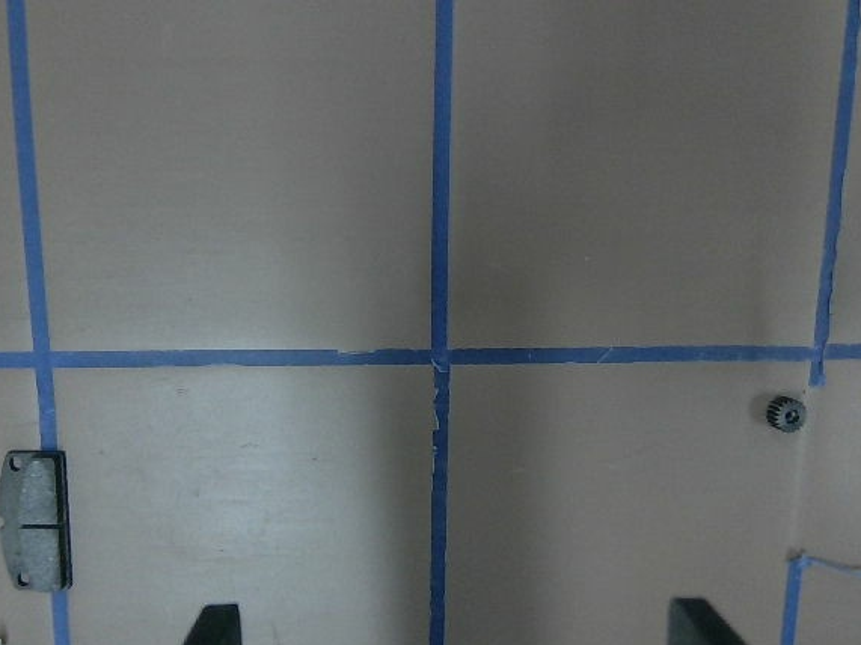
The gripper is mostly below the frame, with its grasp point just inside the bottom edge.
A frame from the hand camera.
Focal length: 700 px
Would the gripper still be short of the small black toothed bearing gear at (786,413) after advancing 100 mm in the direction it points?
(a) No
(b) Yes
b

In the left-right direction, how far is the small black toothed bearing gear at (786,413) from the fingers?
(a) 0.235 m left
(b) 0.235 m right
b

